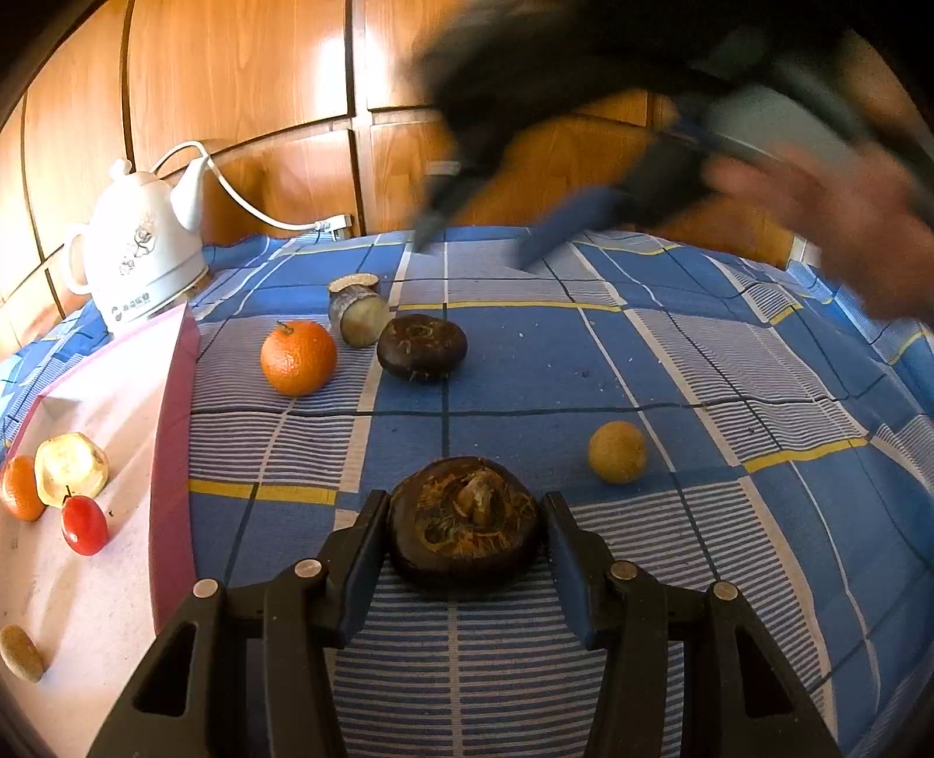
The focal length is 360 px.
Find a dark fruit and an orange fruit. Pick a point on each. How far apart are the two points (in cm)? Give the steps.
Dark fruit: at (420, 348), depth: about 16.7 cm
Orange fruit: at (299, 351), depth: about 15.3 cm
Gap across the image: about 5.5 cm
Depth gap = 16.7 - 15.3 = 1.4 cm
Total distance = sqrt(gap across the image^2 + depth gap^2) = sqrt(5.5^2 + 1.4^2) = 5.7 cm
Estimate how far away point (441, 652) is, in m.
0.085
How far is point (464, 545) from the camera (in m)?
0.091
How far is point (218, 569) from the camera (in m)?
0.097
